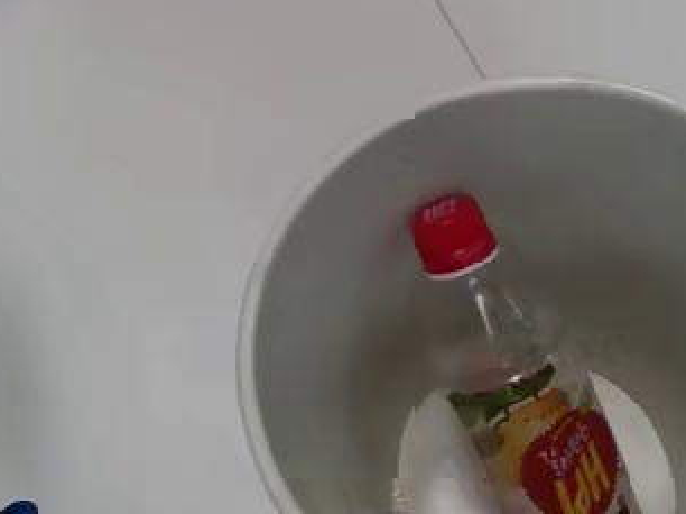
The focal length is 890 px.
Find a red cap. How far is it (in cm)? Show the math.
Pixel: (456, 230)
Edge pixels: (415, 245), (485, 222)
Span in the image = √((485 - 415)² + (245 - 222)²) = 74 px
True span ≈ 3.1 cm
Depth = focal length × true span / span in the image = 890 × 3.1 / 74 = 37.3 cm
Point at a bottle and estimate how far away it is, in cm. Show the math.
Pixel: (570, 510)
Edge pixels: (468, 430), (588, 376)
Span in the image = √((588 - 468)² + (430 - 376)²) = 132 px
True span ≈ 5.8 cm
Depth = focal length × true span / span in the image = 890 × 5.8 / 132 = 39.1 cm
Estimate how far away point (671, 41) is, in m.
0.61
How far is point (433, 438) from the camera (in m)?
0.50
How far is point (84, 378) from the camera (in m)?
0.56
